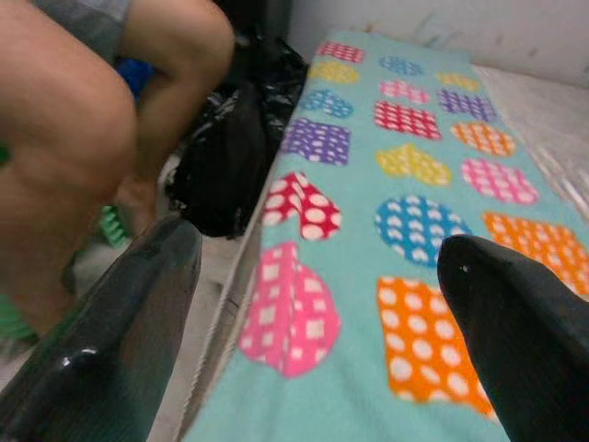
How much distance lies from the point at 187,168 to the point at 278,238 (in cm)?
63.2

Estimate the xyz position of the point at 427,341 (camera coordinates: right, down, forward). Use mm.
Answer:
(126, 120, 370)

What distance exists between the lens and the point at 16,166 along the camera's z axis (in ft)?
1.304

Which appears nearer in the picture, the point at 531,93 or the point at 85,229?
the point at 85,229

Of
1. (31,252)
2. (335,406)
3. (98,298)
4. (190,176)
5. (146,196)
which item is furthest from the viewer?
(190,176)

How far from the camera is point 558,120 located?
957 mm

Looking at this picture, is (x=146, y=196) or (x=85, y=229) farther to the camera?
(x=146, y=196)

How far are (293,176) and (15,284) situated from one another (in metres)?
0.435

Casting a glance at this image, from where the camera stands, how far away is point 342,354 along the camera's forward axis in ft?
1.116

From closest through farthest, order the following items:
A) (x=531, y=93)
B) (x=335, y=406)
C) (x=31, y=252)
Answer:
(x=335, y=406)
(x=31, y=252)
(x=531, y=93)

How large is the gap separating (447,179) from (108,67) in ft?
1.664

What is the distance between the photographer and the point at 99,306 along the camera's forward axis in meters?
0.061

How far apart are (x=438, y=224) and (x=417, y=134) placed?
0.884 feet

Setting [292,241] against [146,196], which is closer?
[292,241]

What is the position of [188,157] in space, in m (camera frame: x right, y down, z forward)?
(-0.287, -0.159, 0.975)

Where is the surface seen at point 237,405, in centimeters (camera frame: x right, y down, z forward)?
(-4.6, 14.1, 28.4)

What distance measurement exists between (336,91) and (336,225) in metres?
0.446

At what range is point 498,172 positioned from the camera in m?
0.667

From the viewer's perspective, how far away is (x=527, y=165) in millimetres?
714

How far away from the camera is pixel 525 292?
0.226ft

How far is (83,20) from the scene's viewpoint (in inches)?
22.37

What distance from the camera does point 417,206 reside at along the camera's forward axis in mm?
542

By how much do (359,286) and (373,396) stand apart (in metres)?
0.120
